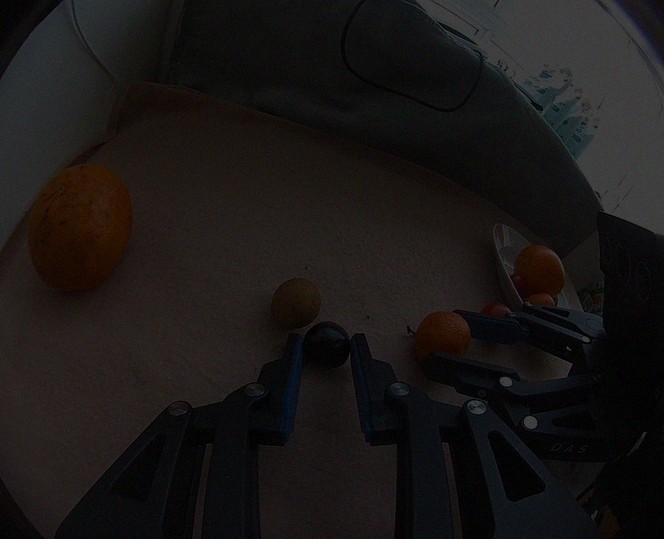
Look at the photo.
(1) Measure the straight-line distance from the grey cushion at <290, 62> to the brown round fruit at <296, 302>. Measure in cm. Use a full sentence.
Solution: The distance from the grey cushion at <290, 62> to the brown round fruit at <296, 302> is 25.1 centimetres.
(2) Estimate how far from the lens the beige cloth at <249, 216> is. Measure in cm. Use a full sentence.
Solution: From the viewpoint of this photo, the beige cloth at <249, 216> is 16.3 centimetres away.
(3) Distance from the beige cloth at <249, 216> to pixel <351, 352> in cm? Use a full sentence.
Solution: As the crow flies, pixel <351, 352> to the beige cloth at <249, 216> is 11.0 centimetres.
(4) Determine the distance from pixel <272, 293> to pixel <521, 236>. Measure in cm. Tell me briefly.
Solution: Between pixel <272, 293> and pixel <521, 236>, the distance is 33.7 centimetres.
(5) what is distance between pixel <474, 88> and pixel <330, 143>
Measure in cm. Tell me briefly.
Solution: The distance from pixel <474, 88> to pixel <330, 143> is 18.2 centimetres.
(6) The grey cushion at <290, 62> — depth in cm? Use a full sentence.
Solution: The camera is separated from the grey cushion at <290, 62> by 19.7 centimetres.
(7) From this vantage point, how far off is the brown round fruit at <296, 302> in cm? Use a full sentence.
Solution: The brown round fruit at <296, 302> appears at a camera distance of 12.0 centimetres.
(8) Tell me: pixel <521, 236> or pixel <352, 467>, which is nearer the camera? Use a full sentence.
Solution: When pixel <521, 236> and pixel <352, 467> are compared by distance to the camera, the closer is pixel <352, 467>.
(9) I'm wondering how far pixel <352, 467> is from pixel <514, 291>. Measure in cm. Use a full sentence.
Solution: The direct distance between pixel <514, 291> and pixel <352, 467> works out to 19.4 centimetres.
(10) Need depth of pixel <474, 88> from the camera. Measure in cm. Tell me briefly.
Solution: Pixel <474, 88> lies at roughly 18.9 centimetres from the camera.
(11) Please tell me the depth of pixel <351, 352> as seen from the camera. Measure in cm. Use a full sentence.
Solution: The estimated depth of pixel <351, 352> from the camera is 11.2 centimetres.
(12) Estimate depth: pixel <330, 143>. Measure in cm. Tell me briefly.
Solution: Measured from the camera, pixel <330, 143> is 25.6 centimetres away.
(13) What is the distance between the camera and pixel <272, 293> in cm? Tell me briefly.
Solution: The camera sees pixel <272, 293> at a depth of 13.7 centimetres.
